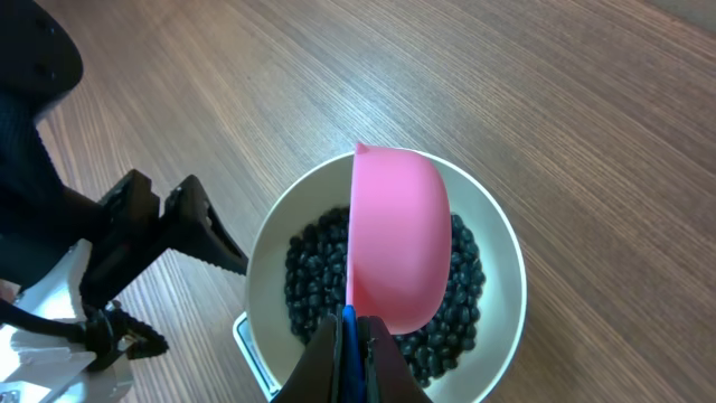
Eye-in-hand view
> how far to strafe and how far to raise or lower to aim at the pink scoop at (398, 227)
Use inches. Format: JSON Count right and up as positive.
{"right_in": 0.6, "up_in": 0.5}
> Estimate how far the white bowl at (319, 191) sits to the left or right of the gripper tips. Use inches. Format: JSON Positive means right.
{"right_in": -1.0}
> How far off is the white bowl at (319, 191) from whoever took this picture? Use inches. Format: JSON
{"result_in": 10.1}
